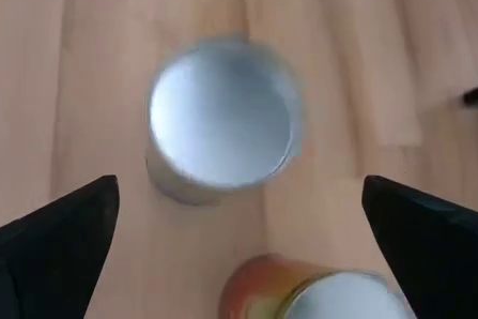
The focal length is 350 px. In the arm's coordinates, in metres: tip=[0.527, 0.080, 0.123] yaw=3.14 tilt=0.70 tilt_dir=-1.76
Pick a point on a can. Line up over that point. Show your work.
Can: pixel (224, 109)
Spot straight below the gripper: (232, 197)
Gap right in the picture ≈ -0.004 m
Gap up in the picture ≈ 0.034 m
Picture right, in the arm's axes = (cos(yaw), sin(yaw)) = (cos(3.14), sin(3.14)) = (-1.000, 0.002)
Picture up, in the arm's axes = (-sin(yaw), cos(yaw)) = (-0.002, -1.000)
Move = gap right · picture right + gap up · picture up = -0.004 · (-1.000, 0.002) + 0.034 · (-0.002, -1.000) = (0.004, -0.034) m
New position = tip + move = (0.527, 0.080) + (0.004, -0.034) = (0.531, 0.046) m
Length of the move = √(0.004² + (-0.034)²) = 0.034 m
Already lined up (within 0.02 m)? 0.034 ≥ 0.02, so no
